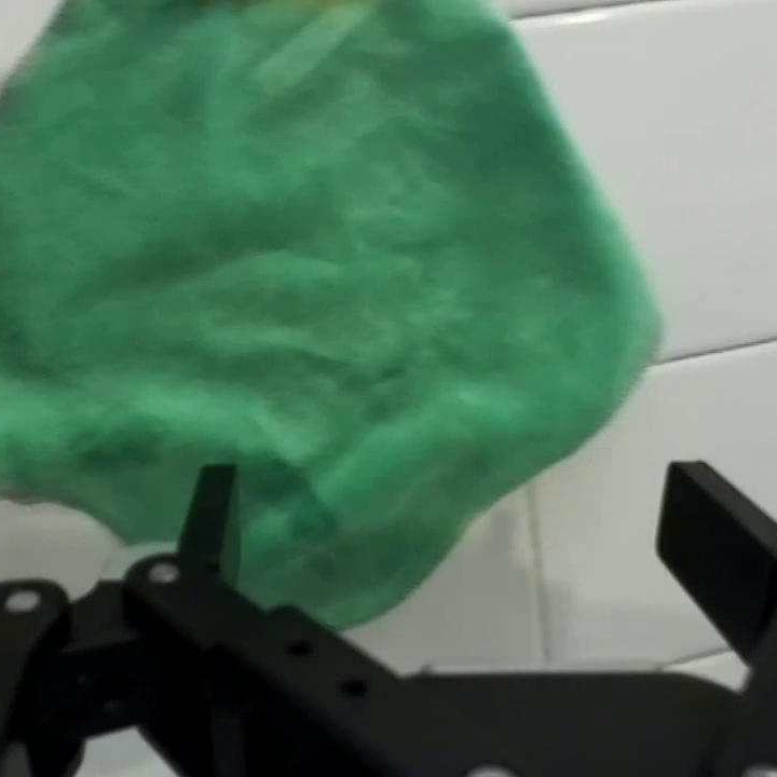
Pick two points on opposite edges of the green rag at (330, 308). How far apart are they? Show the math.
True size: about 19.6 cm
Endpoints: (7, 82), (553, 464)
Size in pixels = sqrt((553 - 7)^2 + (464 - 82)^2) = 666 px
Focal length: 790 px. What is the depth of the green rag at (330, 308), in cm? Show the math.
Depth = focal length * true size / size in pixels = 790 * 19.6 / 666 = 23.2 cm
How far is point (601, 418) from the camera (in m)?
0.25
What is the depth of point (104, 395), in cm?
23.5
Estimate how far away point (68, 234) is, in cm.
22.7
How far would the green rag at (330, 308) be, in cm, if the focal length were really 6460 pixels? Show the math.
Depth = focal length * true size / size in pixels = 6460 * 19.6 / 666 = 190.1 cm
